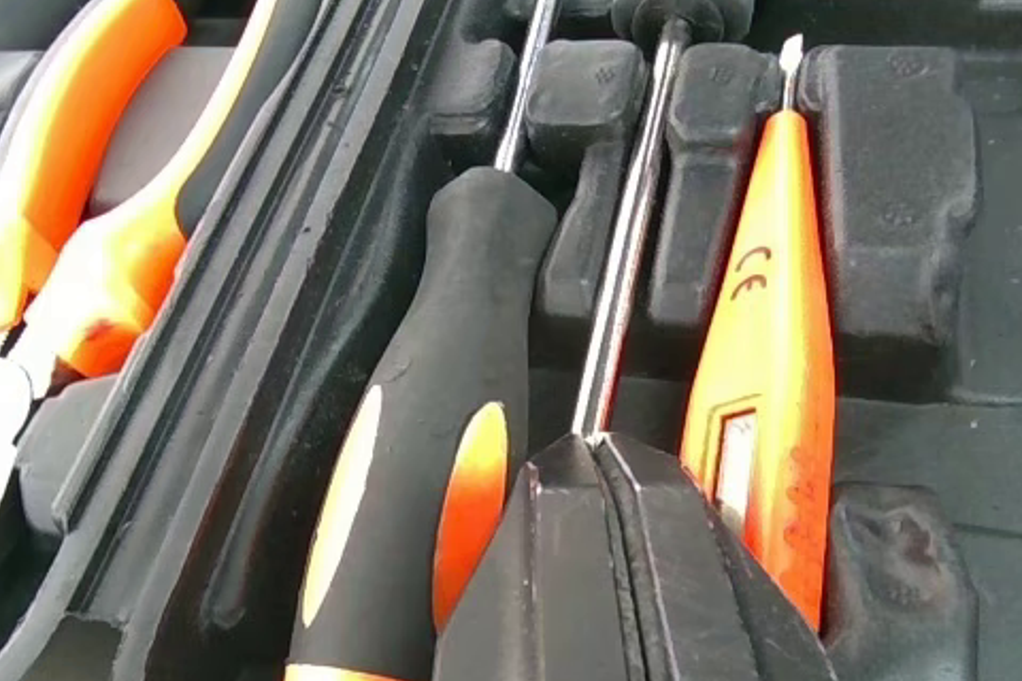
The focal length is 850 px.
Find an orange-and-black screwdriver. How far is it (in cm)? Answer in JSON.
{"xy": [763, 403], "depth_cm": 9.9}
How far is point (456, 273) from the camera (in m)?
0.11
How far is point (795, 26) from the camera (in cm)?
15.0
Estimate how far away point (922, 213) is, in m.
0.11
